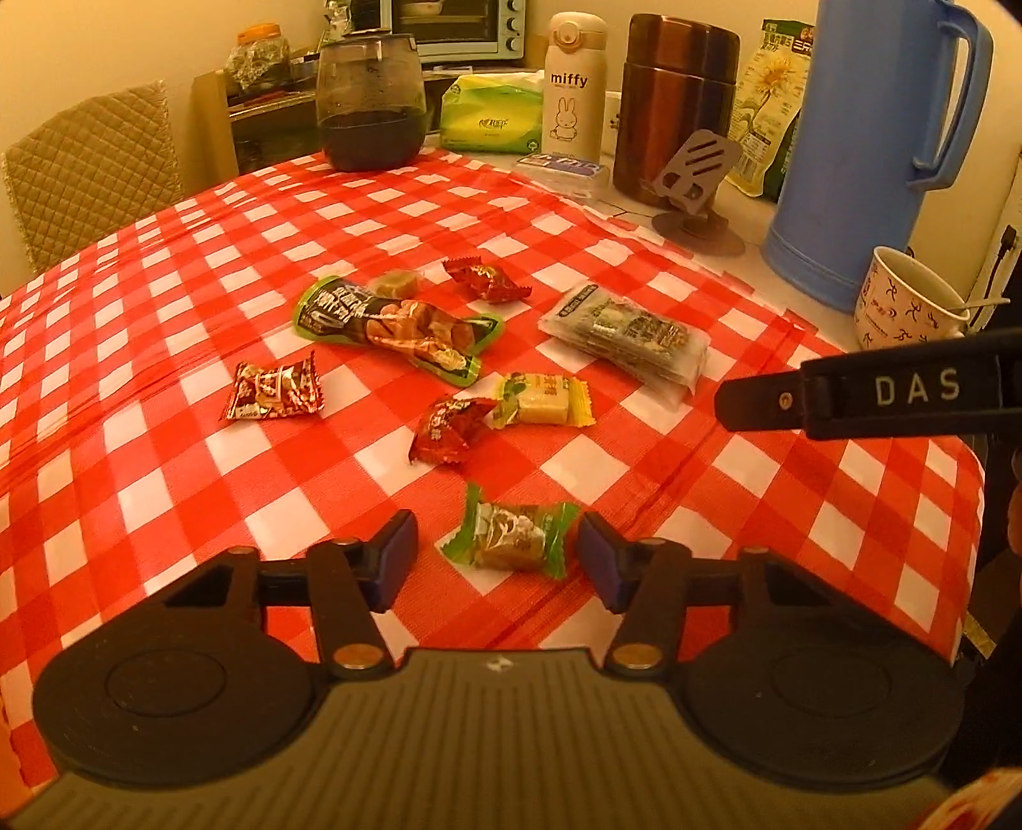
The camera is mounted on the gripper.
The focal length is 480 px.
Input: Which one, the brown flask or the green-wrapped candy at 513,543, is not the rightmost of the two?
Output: the green-wrapped candy
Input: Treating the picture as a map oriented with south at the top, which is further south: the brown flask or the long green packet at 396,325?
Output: the brown flask
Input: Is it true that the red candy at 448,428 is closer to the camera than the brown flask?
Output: yes
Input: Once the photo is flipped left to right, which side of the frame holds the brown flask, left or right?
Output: left
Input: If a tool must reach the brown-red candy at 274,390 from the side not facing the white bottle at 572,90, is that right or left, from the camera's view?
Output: left
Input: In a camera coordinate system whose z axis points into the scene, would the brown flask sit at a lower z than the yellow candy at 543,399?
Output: no
